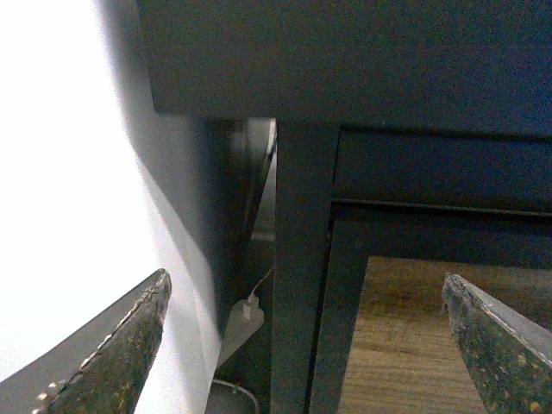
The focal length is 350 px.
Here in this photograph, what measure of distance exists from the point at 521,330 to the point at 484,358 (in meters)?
0.014

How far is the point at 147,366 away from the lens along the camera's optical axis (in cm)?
8.8

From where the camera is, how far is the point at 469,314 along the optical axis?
0.288ft

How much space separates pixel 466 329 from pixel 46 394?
0.308ft

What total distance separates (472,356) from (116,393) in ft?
0.281

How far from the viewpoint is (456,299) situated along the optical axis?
3.70 inches

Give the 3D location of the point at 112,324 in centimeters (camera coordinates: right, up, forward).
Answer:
(-3.5, -2.5, 7.4)

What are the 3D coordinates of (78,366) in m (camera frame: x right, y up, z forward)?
(-0.036, -0.029, 0.063)

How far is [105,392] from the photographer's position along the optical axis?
0.070 meters

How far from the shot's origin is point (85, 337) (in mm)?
70

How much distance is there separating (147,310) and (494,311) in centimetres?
8.3

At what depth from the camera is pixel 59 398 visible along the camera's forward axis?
0.187 ft

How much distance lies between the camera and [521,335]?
2.86 inches

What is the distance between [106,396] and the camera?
7.0 cm

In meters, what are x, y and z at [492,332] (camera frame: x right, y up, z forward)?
(0.051, -0.029, 0.080)

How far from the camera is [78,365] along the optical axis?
0.063 meters
